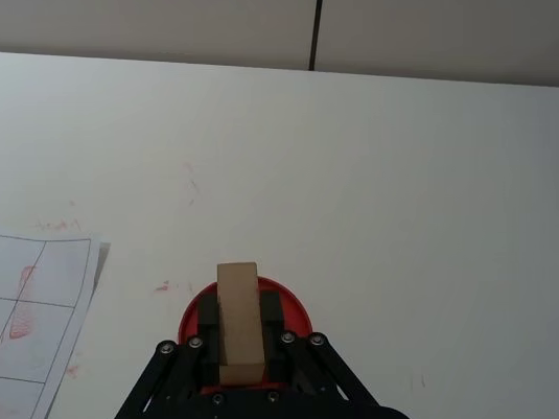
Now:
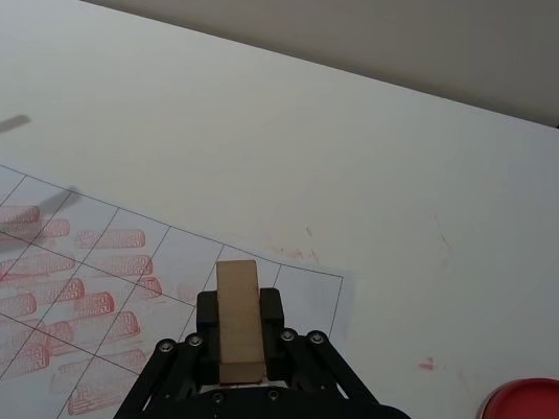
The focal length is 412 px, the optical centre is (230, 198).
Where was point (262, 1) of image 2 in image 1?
[43, 24]
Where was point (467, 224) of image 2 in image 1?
[213, 171]
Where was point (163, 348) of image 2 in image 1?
on the gripper
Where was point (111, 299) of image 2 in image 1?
out of view
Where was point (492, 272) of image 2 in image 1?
[231, 204]
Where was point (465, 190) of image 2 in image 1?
[213, 144]
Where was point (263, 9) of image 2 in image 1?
[47, 31]
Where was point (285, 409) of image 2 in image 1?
on the gripper
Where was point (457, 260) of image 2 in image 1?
[202, 202]
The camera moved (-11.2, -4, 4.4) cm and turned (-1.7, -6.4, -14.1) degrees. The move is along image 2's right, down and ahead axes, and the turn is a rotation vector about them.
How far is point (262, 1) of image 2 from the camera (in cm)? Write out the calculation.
Same point in image 1: (43, 24)
Lens distortion: small
Without the rotation = (43, 24) rotated by (1.7, 6.4, 14.1) degrees = (141, -18)
Disparity in x = 141 - 262 = -121 px
Pixels from centre = 141 - 230 = -89 px
Depth = (focal length * move right - pixels from centre * move ahead) / disparity = (412 * (-11.2) - (-89) * 4.4) / (-121) = (-4614.4 - (-391.6)) / (-121) = -4222.8 / (-121) = 34.9 cm
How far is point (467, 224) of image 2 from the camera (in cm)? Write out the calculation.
Same point in image 1: (213, 171)
Lens distortion: small
Without the rotation = (213, 171) rotated by (1.7, 6.4, 14.1) degrees = (267, 161)
Disparity in x = 267 - 467 = -200 px
Pixels from centre = 267 - 230 = 37 px
Depth = (focal length * move right - pixels from centre * move ahead) / disparity = (412 * (-11.2) - 37 * 4.4) / (-200) = (-4614.4 - 162.8) / (-200) = -4777.2 / (-200) = 23.9 cm
